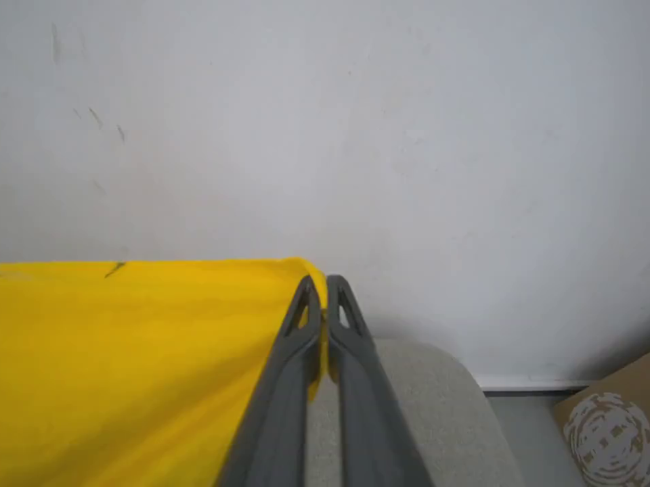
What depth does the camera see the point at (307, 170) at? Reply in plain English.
Estimated at 0.335 metres.
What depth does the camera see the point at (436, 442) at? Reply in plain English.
Estimated at 0.358 metres.
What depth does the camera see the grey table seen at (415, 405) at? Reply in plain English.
Estimated at 0.385 metres.
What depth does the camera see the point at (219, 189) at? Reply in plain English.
Estimated at 0.341 metres.
